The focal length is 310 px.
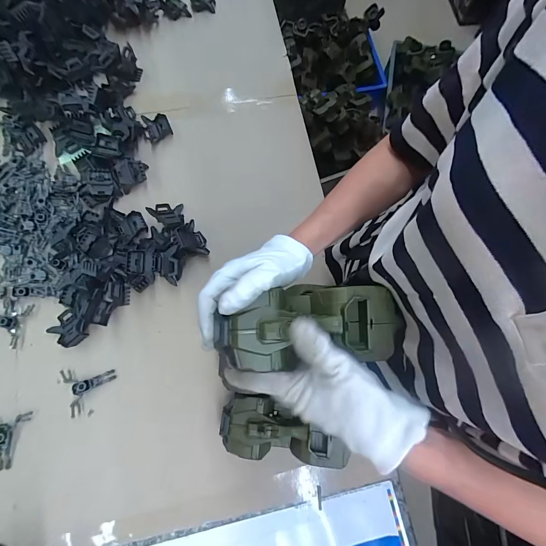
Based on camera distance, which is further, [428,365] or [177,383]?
[177,383]

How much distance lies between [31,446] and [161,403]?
19.6 centimetres

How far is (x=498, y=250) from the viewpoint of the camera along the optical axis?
18.3 cm

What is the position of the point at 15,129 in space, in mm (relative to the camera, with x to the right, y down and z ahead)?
(-492, -274, 590)

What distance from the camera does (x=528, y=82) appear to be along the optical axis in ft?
0.58

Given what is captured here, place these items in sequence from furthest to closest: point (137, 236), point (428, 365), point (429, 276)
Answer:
point (137, 236) → point (428, 365) → point (429, 276)

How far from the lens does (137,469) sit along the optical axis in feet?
1.65

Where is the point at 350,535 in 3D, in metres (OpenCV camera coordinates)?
(0.115, 0.388, 0.457)

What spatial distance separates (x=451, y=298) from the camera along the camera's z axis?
22.1cm

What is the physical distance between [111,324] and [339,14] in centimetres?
148.6

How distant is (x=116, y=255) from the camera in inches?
21.49

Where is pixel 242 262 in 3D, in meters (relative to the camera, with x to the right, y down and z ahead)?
(-0.031, -0.011, 0.314)

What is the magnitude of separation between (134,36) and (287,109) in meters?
0.39

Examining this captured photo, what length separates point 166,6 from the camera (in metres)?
0.68

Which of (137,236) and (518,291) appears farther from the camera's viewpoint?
(137,236)

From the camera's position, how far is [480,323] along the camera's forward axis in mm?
201

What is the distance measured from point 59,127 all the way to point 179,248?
349 millimetres

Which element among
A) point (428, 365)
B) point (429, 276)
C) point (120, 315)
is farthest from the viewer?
point (120, 315)

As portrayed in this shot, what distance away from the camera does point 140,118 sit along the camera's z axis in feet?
2.04

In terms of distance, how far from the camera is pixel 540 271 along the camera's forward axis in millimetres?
166

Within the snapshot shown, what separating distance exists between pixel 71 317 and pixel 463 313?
1.815 feet

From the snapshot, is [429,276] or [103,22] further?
[103,22]

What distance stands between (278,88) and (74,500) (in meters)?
0.82
